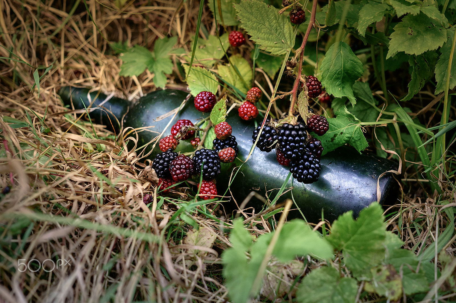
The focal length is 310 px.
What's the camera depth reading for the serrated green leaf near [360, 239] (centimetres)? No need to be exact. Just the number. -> 17
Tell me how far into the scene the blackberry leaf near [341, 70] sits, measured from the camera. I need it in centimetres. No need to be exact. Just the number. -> 23
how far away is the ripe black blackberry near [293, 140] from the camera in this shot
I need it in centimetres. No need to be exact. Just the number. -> 20
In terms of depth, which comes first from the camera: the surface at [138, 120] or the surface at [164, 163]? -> surface at [164, 163]
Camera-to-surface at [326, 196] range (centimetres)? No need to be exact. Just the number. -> 22
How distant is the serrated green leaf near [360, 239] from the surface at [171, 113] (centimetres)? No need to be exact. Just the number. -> 18
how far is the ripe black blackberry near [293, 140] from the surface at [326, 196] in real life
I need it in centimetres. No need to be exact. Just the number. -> 5
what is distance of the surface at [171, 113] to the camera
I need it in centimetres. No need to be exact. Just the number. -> 27
